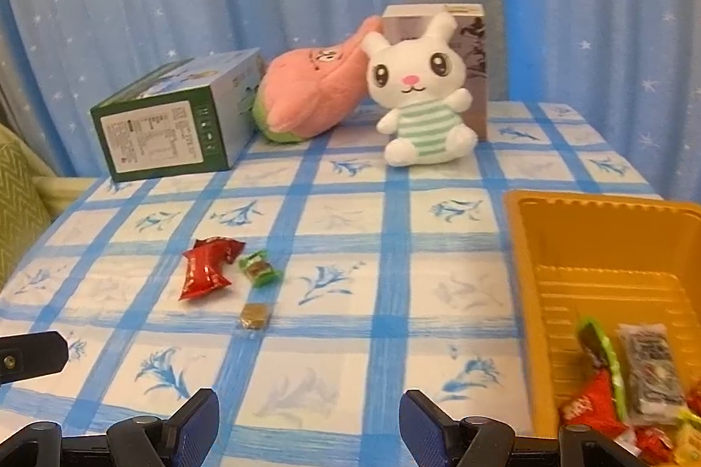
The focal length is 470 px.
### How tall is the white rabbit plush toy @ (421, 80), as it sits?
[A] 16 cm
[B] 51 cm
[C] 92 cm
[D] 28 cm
[A] 16 cm

